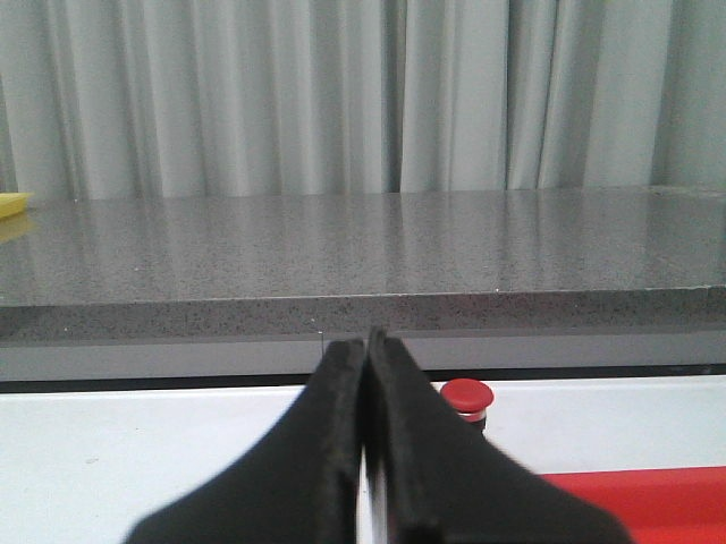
**Question:** From this vantage point, how far off is the spot at pixel (385,74)? Use cm. Tell me briefly.
**Answer:** Around 101 centimetres.

**Question:** Answer this for the image: the spot at pixel (360,347) closer to the camera than the spot at pixel (27,331)? Answer yes or no.
**Answer:** yes

**Question:** How long would a straight line from the red tray at (647,499) to the spot at pixel (479,457) be? Use cm. Tell me briefly.
**Answer:** They're about 38 centimetres apart.

